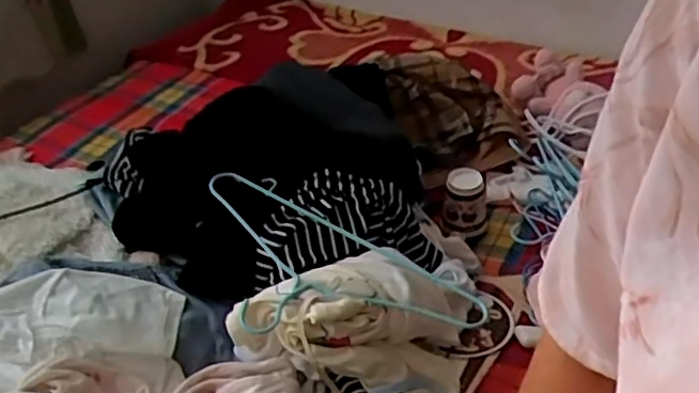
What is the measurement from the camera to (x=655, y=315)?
0.253 m

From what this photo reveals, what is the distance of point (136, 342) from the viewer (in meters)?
0.888

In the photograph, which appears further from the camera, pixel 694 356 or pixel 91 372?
pixel 91 372

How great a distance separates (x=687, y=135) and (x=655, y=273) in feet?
0.198

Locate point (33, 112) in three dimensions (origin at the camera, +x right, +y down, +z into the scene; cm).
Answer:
(-71.7, -19.0, 150.4)

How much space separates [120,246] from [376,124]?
53.8 cm

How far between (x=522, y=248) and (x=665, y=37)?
93.1cm

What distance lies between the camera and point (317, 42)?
184.4 centimetres

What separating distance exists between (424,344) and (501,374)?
117mm

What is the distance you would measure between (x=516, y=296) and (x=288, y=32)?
45.02 inches

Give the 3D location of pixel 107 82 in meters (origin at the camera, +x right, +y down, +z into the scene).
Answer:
(-0.590, -0.277, 1.615)

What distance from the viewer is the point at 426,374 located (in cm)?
91.0

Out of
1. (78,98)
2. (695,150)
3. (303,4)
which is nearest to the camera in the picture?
(695,150)

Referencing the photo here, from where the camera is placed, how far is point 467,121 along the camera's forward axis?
1398 millimetres

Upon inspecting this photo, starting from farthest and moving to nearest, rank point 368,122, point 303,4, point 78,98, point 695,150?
point 303,4 → point 78,98 → point 368,122 → point 695,150

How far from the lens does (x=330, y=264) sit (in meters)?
0.936

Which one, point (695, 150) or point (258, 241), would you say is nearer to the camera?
point (695, 150)

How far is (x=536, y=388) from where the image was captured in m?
0.422

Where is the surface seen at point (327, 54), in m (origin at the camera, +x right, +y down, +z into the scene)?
(-0.060, -0.389, 1.820)

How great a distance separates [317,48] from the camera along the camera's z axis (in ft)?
5.992

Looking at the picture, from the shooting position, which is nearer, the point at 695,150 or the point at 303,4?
the point at 695,150

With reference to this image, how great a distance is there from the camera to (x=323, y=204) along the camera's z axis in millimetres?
957

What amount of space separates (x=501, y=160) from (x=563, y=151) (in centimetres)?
13.9
